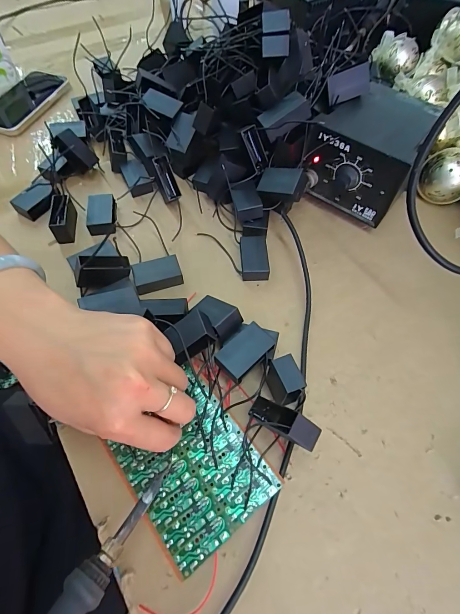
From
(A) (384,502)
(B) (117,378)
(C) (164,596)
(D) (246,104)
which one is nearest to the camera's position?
(B) (117,378)

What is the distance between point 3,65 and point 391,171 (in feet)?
1.883

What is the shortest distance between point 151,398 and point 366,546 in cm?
19.6

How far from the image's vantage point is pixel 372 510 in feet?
0.814

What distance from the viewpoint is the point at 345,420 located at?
28.0 cm

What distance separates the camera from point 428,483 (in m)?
0.258

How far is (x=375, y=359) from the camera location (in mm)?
308

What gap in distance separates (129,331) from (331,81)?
343 millimetres

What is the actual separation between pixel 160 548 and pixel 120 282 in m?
0.226

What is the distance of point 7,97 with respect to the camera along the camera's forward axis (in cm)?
50.4

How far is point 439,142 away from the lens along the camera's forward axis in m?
0.403

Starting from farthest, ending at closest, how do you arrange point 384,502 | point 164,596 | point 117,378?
point 384,502
point 164,596
point 117,378

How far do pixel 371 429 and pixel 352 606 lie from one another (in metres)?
0.120

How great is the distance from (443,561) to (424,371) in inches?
5.72

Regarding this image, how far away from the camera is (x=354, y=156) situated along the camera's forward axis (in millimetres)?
334

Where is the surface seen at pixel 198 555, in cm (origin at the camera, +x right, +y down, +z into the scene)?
(-2.2, 17.2, 22.3)

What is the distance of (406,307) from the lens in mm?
339

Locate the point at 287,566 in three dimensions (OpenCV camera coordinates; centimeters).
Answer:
(4.1, 18.5, 22.9)

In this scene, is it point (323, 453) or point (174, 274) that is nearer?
point (323, 453)

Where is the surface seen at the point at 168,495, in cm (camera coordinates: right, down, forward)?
(-4.6, 14.1, 24.0)

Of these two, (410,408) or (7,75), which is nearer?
(410,408)

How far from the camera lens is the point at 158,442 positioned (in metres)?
0.204
